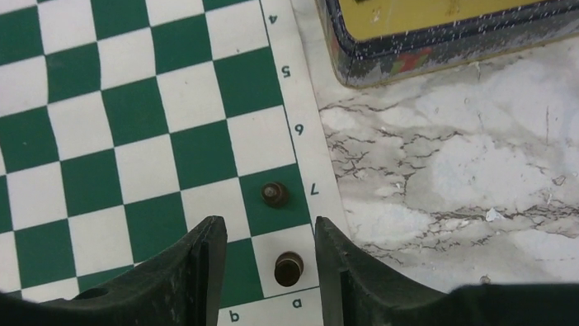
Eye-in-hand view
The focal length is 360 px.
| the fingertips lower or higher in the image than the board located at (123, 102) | Lower. |
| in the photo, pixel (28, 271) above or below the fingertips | Below. |
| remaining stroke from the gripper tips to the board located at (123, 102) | 10.3 cm. |
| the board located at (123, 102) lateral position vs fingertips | Left by 9.6 cm. |
